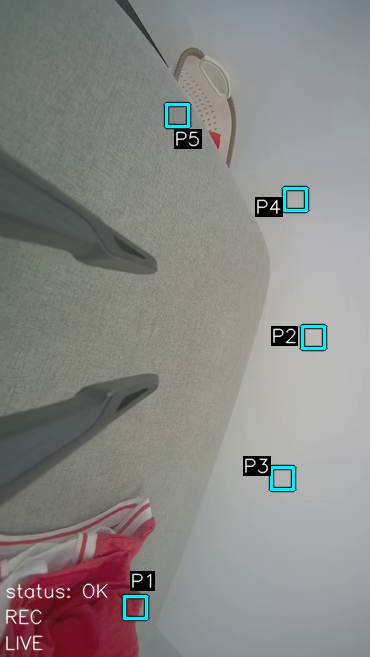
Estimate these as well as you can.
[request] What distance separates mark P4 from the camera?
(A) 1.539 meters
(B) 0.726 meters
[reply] (B)
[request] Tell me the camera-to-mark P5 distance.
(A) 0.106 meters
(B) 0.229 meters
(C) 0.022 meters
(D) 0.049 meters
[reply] (B)
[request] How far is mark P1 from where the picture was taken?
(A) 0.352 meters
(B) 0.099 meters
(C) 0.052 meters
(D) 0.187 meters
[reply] (D)
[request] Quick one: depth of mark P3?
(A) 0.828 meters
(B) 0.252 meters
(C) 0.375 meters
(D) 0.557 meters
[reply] (D)
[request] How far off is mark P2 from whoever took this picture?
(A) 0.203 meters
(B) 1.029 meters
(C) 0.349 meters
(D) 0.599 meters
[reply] (D)
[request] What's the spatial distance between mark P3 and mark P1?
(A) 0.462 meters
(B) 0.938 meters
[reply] (A)
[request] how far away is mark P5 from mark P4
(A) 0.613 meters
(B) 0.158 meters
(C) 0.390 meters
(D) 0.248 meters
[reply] (A)
